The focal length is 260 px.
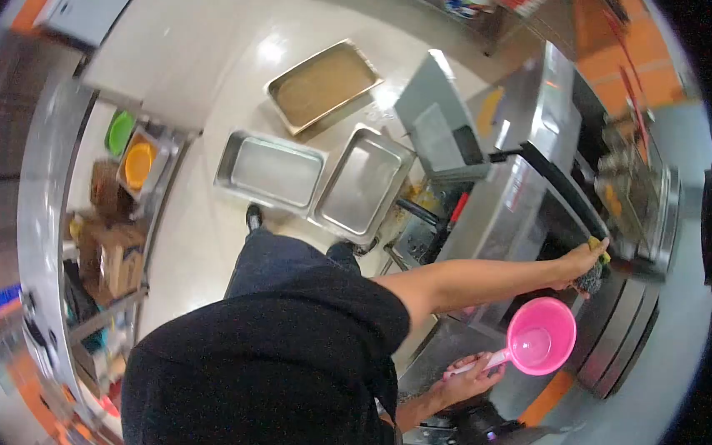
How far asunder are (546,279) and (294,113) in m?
1.221

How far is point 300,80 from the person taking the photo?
1122mm

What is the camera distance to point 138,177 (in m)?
0.971

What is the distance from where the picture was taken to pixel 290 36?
1285 millimetres

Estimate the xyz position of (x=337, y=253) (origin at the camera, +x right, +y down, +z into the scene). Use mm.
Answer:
(-89, 151, 1230)

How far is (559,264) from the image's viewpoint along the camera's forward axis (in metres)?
0.305

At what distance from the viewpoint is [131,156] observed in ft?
3.134

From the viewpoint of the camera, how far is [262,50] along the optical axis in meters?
1.269

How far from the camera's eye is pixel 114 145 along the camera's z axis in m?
0.921

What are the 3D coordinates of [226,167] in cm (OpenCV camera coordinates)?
(-66.9, -29.1, 119.6)

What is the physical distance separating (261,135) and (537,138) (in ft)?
4.072

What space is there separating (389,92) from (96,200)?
6.230ft

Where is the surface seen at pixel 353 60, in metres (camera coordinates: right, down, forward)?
(0.008, -0.812, 1.095)

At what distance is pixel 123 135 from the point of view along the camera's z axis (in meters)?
0.918

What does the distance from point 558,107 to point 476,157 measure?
1.014ft

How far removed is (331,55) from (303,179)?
671 mm

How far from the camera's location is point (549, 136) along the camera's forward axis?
0.471m

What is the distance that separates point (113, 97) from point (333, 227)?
5.175 ft
